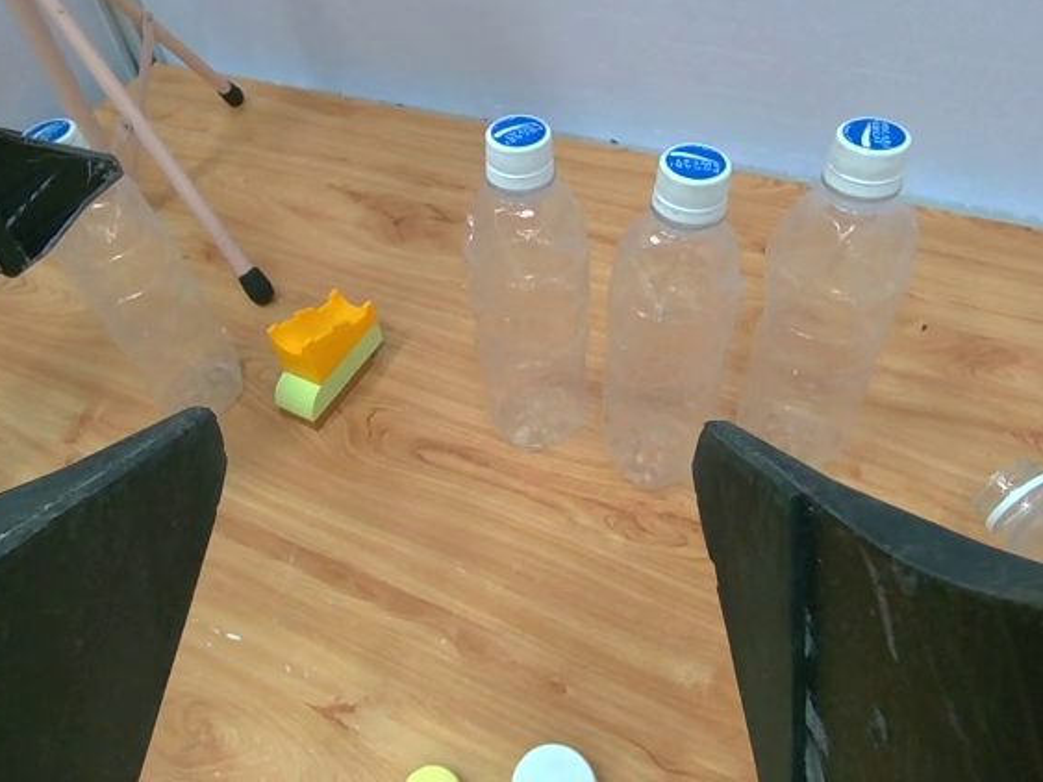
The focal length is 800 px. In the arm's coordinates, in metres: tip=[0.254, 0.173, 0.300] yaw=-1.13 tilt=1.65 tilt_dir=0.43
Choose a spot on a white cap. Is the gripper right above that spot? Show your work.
White cap: at (862, 175)
Where the gripper would land: below the image
Gap right in the image: about 0.151 m
Gap up in the image: about 0.182 m
Image right, in the arm's axes = (cos(yaw), sin(yaw)) = (cos(-1.13), sin(-1.13)) = (0.427, -0.904)
Image up, in the arm's axes = (-sin(yaw), cos(yaw)) = (0.904, 0.427)
Move = gap right * image right + gap up * image up = 0.151 * (0.427, -0.904) + 0.182 * (0.904, 0.427) = (0.229, -0.059) m
Target = tip + move = (0.254, 0.173) + (0.229, -0.059) = (0.483, 0.114) m
Distance to move = sqrt(0.229^2 + (-0.059)^2) = 0.236 m
Lined up (within 0.02 m)? 0.236 >= 0.02, so no
